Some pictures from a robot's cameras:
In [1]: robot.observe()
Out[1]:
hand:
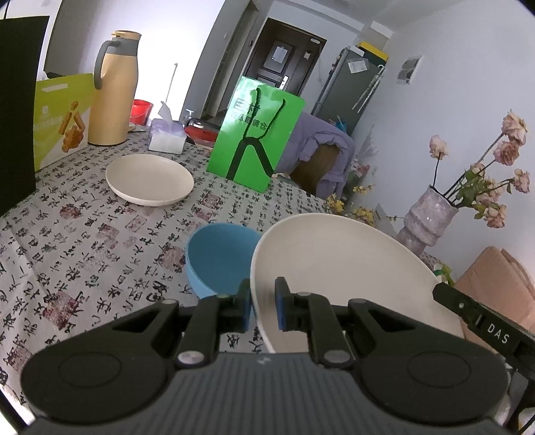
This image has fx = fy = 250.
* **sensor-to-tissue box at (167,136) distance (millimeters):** 651
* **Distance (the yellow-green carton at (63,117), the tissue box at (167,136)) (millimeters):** 313
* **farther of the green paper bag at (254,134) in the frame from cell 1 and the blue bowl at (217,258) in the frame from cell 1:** green paper bag
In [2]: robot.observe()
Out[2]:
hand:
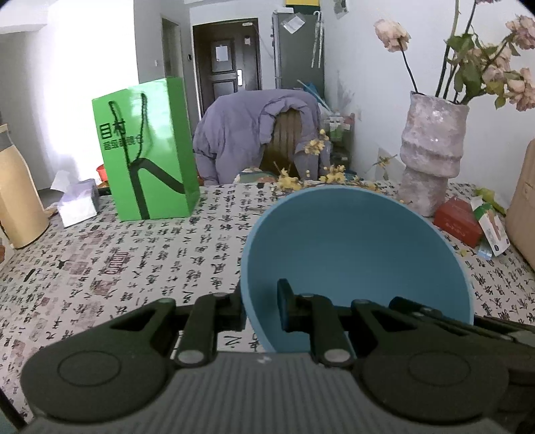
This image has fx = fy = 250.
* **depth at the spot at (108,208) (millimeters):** 574
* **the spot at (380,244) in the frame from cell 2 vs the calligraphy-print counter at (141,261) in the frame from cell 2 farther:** calligraphy-print counter at (141,261) in the frame from cell 2
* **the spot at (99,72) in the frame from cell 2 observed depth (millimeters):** 2045
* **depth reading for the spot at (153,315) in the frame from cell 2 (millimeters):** 80
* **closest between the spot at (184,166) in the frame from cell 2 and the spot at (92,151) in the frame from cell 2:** spot at (184,166) in the frame from cell 2
